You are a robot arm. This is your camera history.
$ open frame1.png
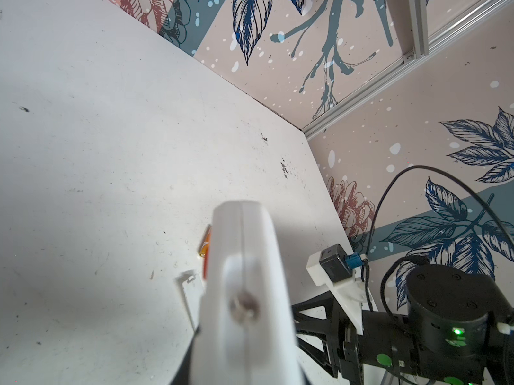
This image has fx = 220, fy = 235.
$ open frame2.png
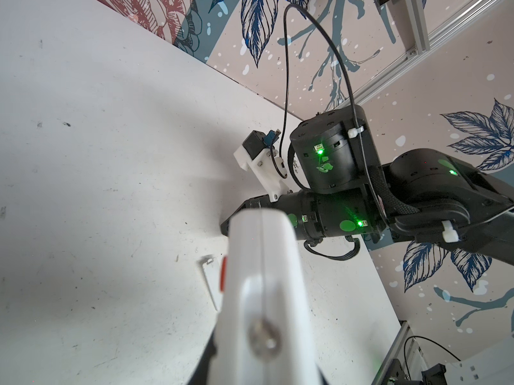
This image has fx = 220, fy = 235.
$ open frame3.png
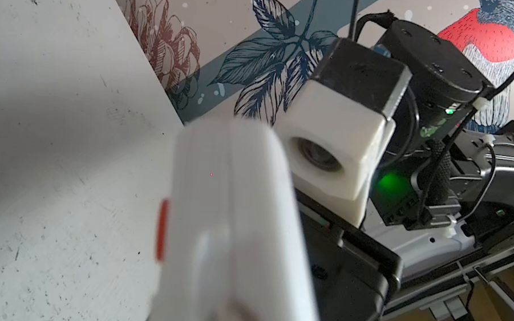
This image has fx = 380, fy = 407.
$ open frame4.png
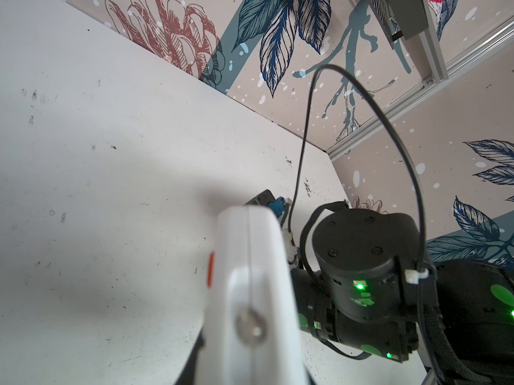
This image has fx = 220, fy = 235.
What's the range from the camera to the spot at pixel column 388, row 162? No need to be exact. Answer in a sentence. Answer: The spot at pixel column 388, row 162 sits about 83 cm away.
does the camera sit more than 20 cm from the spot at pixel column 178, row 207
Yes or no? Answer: yes
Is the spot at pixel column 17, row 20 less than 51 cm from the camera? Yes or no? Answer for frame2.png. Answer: yes
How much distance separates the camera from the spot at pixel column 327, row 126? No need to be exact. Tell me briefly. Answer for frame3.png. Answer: Roughly 13 cm from the viewpoint.
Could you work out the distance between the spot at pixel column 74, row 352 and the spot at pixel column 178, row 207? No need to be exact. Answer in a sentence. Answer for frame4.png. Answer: It's about 18 cm.
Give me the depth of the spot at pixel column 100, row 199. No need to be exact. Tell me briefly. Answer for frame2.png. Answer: Roughly 24 cm.
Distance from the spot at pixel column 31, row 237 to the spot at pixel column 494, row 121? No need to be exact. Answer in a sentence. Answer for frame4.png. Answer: It comes to 101 cm.
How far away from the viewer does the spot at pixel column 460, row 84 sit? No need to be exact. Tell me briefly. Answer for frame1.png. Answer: Depth: 66 cm.
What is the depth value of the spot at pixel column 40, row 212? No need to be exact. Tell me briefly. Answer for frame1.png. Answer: About 17 cm.
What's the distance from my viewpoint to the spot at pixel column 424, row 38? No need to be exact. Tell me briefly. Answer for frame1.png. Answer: 63 cm or so.
